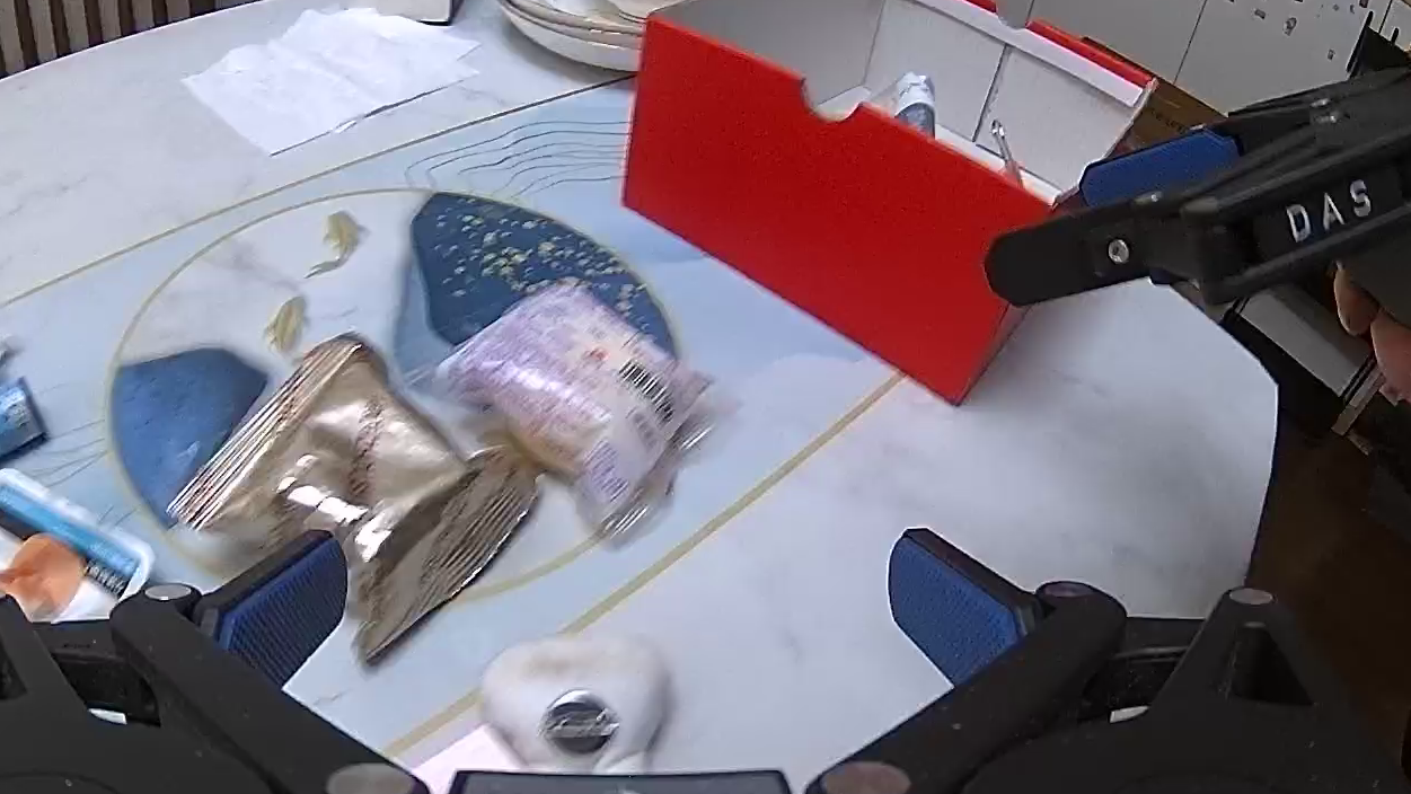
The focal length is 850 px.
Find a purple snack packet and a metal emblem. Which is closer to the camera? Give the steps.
Purple snack packet: at (583, 408), depth ≈ 28.8 cm
Metal emblem: at (579, 700), depth ≈ 21.7 cm
Depths: 21.7 < 28.8
Closer to the camera: metal emblem
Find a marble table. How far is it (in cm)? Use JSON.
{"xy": [1024, 465], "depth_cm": 34.4}
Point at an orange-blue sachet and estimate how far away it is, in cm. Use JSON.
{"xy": [52, 543], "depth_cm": 23.5}
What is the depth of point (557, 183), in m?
0.465
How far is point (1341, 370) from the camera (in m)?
1.597
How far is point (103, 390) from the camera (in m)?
0.313
